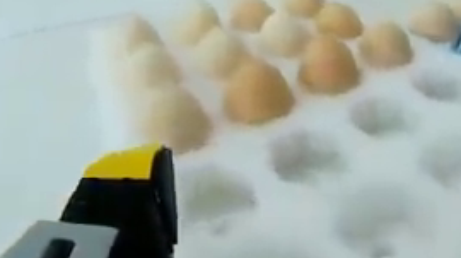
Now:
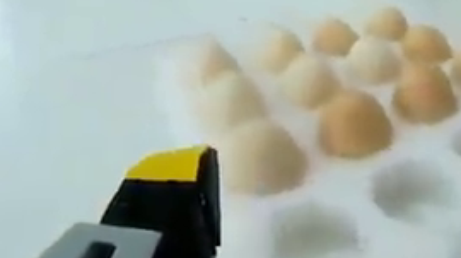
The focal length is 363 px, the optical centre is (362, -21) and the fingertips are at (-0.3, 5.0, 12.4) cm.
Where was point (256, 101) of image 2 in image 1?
[172, 72]
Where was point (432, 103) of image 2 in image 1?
[335, 76]
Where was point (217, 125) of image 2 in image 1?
[136, 94]
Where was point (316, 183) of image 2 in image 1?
[219, 146]
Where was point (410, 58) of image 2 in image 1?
[323, 35]
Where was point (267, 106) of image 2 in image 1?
[181, 76]
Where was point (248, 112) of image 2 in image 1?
[163, 80]
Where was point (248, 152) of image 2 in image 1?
[159, 117]
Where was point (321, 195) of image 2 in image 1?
[223, 159]
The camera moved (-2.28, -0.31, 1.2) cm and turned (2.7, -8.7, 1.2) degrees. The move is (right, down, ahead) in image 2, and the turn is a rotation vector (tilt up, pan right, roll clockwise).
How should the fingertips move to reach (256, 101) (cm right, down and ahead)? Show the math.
Same point in image 1: (172, 72)
Lens distortion: too large to triangulate
Depth by eye ≈ 19.6 cm
Right of the camera ≈ -6.1 cm
Down from the camera ≈ 7.1 cm
Offset = (right, down, depth) - fingertips = (-6.1, 7.1, 19.6) - (-0.3, 5.0, 12.4) = (-5.8, 2.1, 7.2) cm
Is that point where the fingertips would close? no
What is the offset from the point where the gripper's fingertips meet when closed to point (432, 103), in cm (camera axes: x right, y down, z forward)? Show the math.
Same point in image 1: (335, 76)
Lens distortion: too large to triangulate
Depth by eye ≈ 19.9 cm
Right of the camera ≈ 4.1 cm
Down from the camera ≈ 7.2 cm
Offset = (right, down, depth) - fingertips = (4.1, 7.2, 19.9) - (-0.3, 5.0, 12.4) = (4.4, 2.2, 7.5) cm
Is that point where the fingertips would close? no
